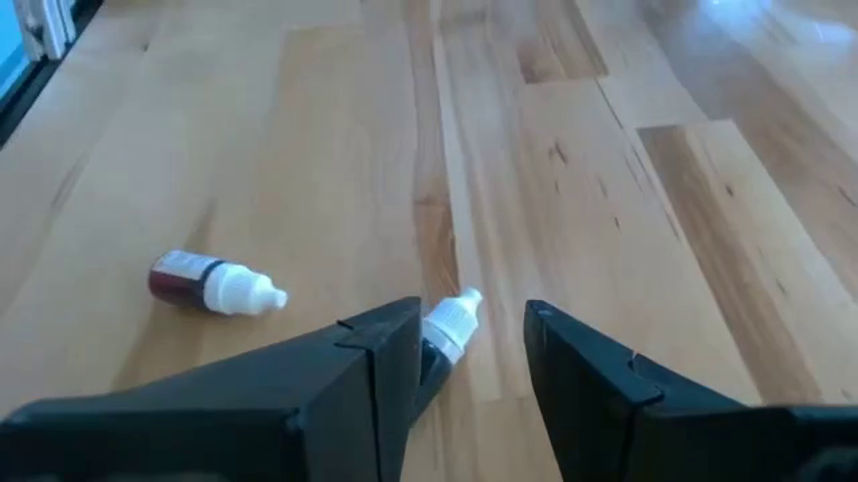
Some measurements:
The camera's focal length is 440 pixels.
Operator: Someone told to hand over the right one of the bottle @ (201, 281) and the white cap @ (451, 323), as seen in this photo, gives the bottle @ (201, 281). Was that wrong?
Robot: yes
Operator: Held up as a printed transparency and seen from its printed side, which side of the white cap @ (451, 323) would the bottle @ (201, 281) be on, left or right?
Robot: left
